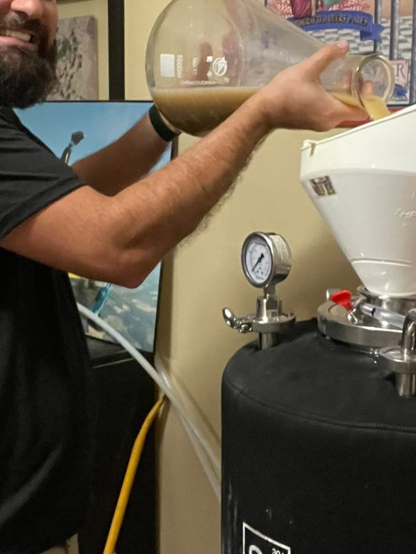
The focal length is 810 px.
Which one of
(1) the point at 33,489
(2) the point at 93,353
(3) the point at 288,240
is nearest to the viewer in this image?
(1) the point at 33,489

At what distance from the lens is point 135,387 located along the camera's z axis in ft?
6.07

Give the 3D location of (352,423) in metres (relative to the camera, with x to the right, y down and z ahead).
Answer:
(0.16, 0.16, 0.91)

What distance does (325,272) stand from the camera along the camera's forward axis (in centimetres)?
148

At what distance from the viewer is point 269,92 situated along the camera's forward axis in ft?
3.54

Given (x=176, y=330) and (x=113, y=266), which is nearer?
(x=113, y=266)

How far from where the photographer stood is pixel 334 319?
1.10 m

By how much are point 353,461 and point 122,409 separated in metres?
1.00

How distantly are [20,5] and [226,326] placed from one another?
0.77m

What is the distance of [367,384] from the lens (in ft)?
3.16

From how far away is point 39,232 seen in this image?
1055 mm

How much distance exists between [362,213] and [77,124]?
1.08 m

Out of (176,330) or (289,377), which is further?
(176,330)

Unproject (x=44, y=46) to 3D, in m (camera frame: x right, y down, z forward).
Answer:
(-0.28, -0.39, 1.36)

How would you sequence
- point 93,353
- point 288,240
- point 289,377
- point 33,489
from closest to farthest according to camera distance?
point 289,377 < point 33,489 < point 288,240 < point 93,353

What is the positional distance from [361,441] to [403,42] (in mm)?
716

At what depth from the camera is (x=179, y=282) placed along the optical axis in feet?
5.94

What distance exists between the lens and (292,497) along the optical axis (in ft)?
3.15

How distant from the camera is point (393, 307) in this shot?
3.47ft

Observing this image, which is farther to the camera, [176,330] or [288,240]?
[176,330]

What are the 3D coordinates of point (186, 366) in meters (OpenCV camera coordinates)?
(-0.05, 0.20, 1.83)

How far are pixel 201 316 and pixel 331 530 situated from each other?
88 cm

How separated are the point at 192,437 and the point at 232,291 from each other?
0.33 m
